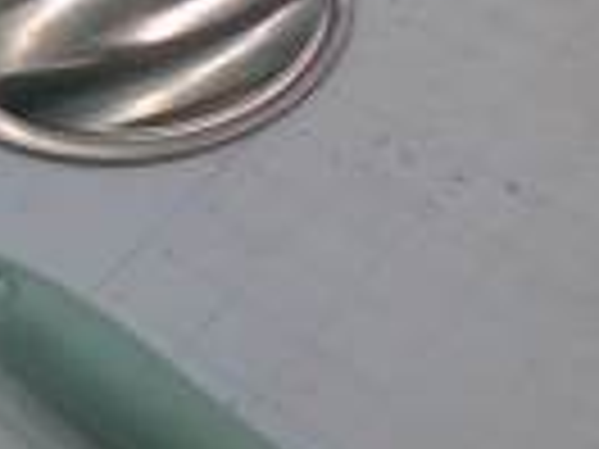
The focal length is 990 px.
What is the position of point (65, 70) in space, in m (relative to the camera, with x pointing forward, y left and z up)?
(0.303, 0.072, 0.048)

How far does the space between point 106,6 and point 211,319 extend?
120mm

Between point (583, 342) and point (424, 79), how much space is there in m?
0.099

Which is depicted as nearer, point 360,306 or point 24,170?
point 360,306

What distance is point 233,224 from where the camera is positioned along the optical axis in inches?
10.97

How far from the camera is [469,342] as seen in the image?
10.22 inches

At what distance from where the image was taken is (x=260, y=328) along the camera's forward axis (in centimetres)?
25.8

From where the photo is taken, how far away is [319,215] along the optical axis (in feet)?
0.925

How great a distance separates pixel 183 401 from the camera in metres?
0.219

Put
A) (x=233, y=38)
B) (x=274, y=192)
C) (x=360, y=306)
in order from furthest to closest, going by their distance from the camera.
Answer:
(x=233, y=38) → (x=274, y=192) → (x=360, y=306)

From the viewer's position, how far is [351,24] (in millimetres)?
332

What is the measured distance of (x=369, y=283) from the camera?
0.883 ft

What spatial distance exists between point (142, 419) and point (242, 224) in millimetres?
77

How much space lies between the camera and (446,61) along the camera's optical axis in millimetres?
324

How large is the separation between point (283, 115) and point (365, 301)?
0.070 m

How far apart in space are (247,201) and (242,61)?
0.171 feet

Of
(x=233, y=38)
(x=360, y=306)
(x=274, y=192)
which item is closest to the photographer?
(x=360, y=306)

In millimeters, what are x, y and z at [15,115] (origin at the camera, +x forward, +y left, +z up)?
(293, 86, 33)

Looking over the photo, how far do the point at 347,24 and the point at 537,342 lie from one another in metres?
0.125

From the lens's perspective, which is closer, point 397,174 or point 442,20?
point 397,174

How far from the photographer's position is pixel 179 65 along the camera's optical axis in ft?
1.011

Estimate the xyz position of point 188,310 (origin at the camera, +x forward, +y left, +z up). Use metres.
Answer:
(0.259, 0.030, -0.023)
